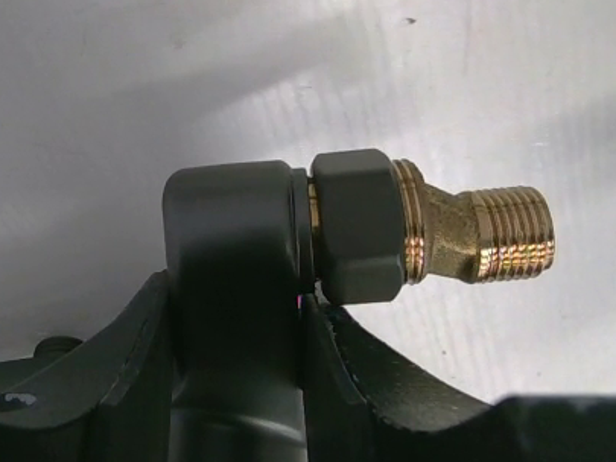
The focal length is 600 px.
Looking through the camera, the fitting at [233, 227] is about 11.4 centimetres away.
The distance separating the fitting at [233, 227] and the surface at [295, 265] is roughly 1.4 centimetres.
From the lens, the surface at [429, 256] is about 11.9 centimetres away.
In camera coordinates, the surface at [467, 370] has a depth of 26.1 centimetres.
